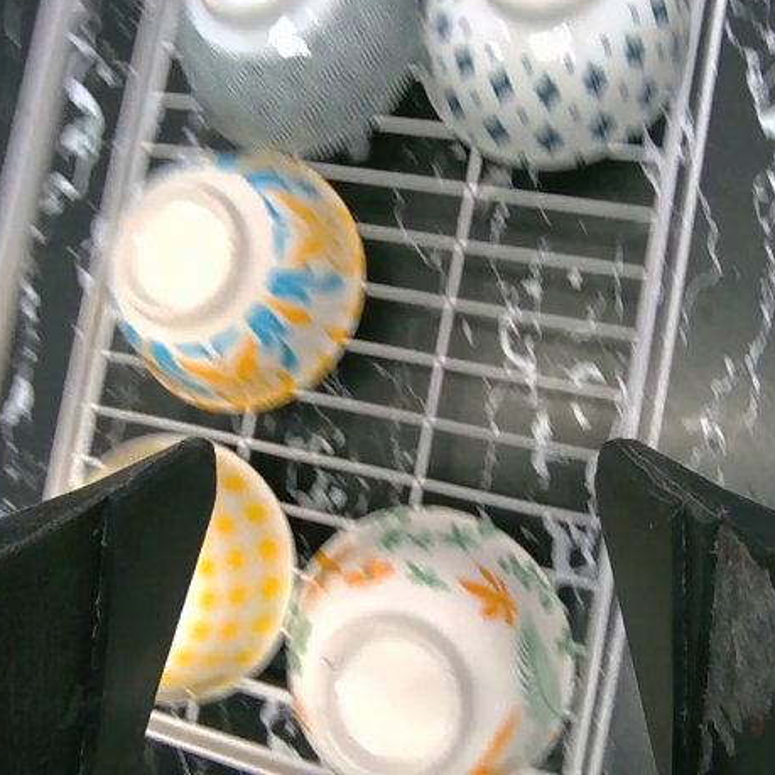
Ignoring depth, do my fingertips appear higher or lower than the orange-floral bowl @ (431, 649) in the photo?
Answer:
Higher.
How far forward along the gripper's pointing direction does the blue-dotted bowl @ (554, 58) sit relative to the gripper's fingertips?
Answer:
168mm forward.
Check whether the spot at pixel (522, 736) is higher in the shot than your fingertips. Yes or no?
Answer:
No.
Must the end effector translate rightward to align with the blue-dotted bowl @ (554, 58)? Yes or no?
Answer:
Yes
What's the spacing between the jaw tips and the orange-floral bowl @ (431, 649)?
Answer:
Roughly 113mm.
